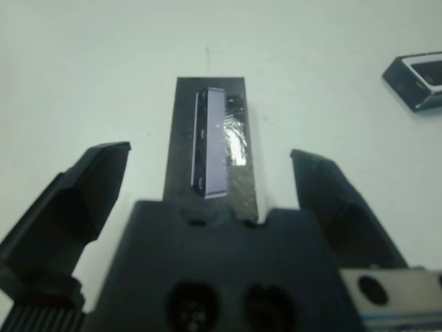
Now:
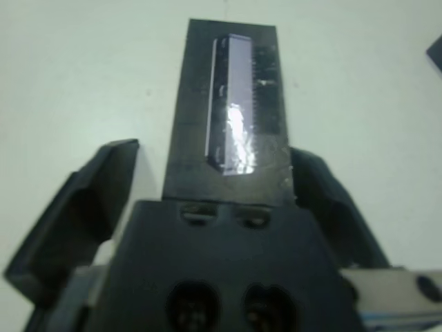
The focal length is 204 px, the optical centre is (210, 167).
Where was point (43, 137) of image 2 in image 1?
hidden
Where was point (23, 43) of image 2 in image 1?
[52, 108]
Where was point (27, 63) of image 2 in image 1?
[57, 124]
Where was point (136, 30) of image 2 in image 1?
[139, 91]
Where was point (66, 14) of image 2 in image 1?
[84, 82]
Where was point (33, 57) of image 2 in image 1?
[61, 119]
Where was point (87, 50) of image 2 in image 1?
[103, 111]
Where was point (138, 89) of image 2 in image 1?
[143, 138]
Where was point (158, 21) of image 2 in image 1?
[156, 83]
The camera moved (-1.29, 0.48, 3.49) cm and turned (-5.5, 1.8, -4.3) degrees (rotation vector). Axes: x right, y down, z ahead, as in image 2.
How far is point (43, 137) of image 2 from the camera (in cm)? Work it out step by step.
Same point in image 1: hidden, so can't triangulate
Depth by eye ≈ 11.4 cm
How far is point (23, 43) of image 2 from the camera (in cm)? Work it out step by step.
Same point in image 1: (52, 108)
Lens distortion: too large to triangulate
Depth by eye ≈ 13.6 cm
